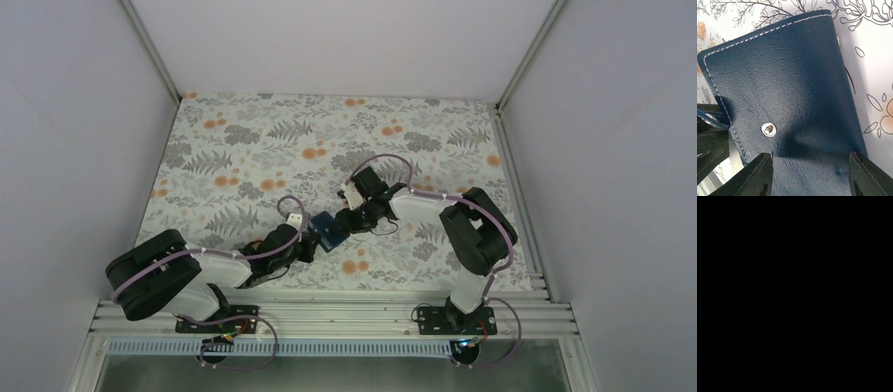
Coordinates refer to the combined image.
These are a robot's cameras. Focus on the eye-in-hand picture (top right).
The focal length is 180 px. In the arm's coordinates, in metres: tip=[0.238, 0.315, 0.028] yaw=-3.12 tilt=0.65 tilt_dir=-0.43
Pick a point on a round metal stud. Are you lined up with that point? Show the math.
Round metal stud: at (768, 129)
Spot straight below the gripper: (814, 160)
Error right in the image ≈ -0.024 m
Error up in the image ≈ 0.018 m
Image right, in the arm's axes = (cos(yaw), sin(yaw)) = (cos(-3.12), sin(-3.12)) = (-1.000, -0.022)
Image up, in the arm's axes = (-sin(yaw), cos(yaw)) = (0.022, -1.000)
Move = error right × image right + error up × image up = -0.024 × (-1.000, -0.022) + 0.018 × (0.022, -1.000) = (0.024, -0.017) m
Target = tip + move = (0.238, 0.315) + (0.024, -0.017) = (0.262, 0.298) m
Length of the move = √(0.024² + (-0.017)²) = 0.029 m
Lined up (within 0.02 m)? 0.029 ≥ 0.02, so no
